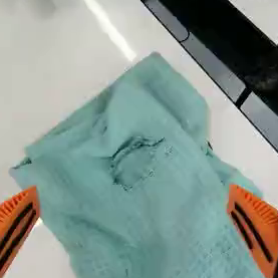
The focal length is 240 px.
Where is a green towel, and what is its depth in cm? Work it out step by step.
Location: (154, 260)
Opposite edges: (73, 272), (238, 171)
Apparent span = sqrt((238 - 73)^2 + (272 - 171)^2) = 193 px
Real span ≈ 18.1 cm
Distance = focal length * real span / apparent span = 240 * 18.1 / 193 = 22.5 cm
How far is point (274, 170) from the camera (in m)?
0.247
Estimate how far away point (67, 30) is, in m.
0.307
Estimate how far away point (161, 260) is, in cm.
20.6
